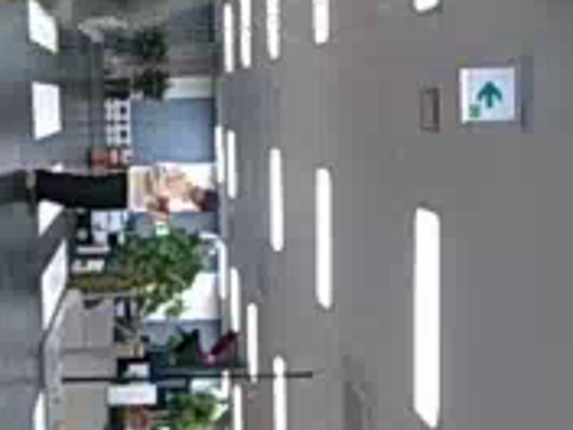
1. Between the surface at 385,219 and the surface at 561,76, what's the distance?
[a] 56 cm [b] 113 cm [c] 462 cm [d] 229 cm
d
2. Between the surface at 128,187 and the surface at 389,346, what's the distance?
[a] 127 cm [b] 247 cm
b
3. Between the surface at 190,79 and the surface at 242,265, what's the distance?
[a] 72 cm [b] 138 cm [c] 263 cm
c
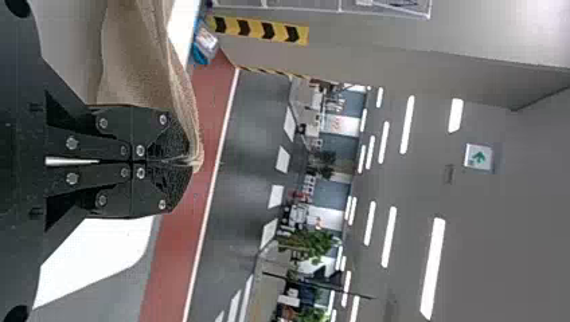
4. Between the surface at 284,22 and the ceiling lights at 432,267, what's the distance?
[a] 180 cm [b] 343 cm [c] 94 cm [d] 654 cm
b
5. Between the surface at 422,164 and the surface at 465,24, what's the distance?
[a] 86 cm [b] 167 cm [c] 324 cm
c
6. Between the surface at 449,297 and the surface at 245,39, what's the distance?
[a] 230 cm [b] 336 cm
b
